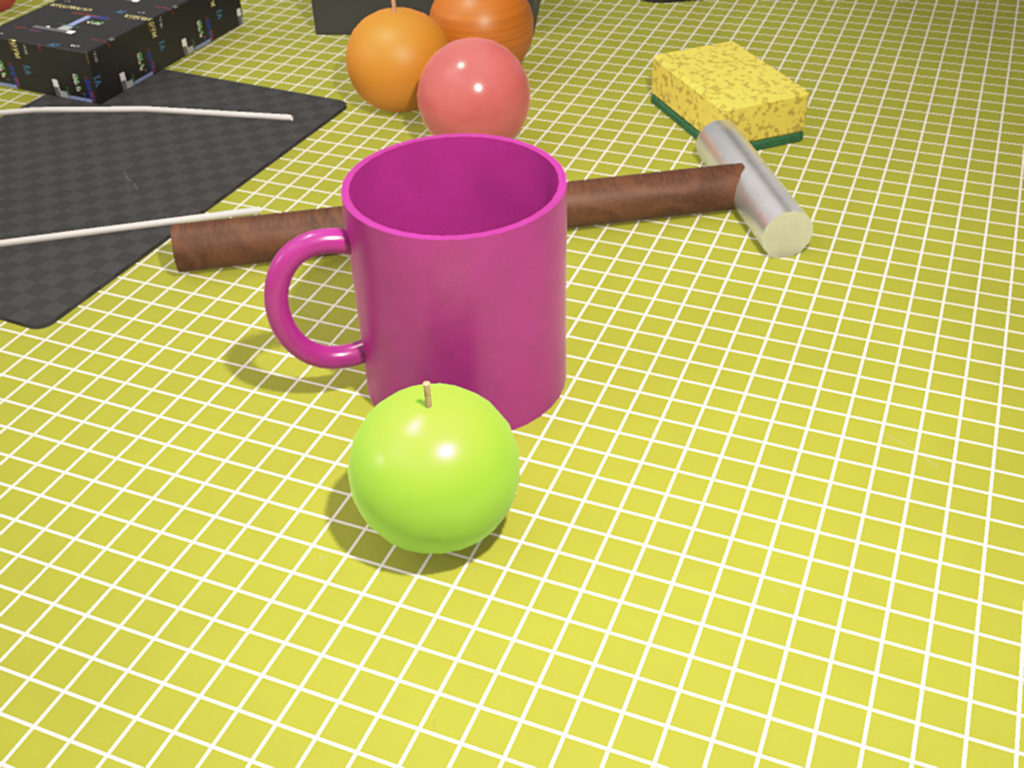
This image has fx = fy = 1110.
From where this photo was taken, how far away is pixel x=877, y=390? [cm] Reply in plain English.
That's 47.7 centimeters.
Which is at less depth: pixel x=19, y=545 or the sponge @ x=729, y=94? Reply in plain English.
Closer: pixel x=19, y=545
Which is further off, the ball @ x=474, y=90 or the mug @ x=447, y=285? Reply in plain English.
The ball lies farther out.
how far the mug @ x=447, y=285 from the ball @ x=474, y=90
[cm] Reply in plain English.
About 24.3 centimeters.
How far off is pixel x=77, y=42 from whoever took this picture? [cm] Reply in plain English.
Depth: 72.8 centimeters.
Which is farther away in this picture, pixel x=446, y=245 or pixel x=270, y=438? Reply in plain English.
Pixel x=270, y=438 sits farther back.
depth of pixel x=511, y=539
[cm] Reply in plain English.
41.3 centimeters from the camera.
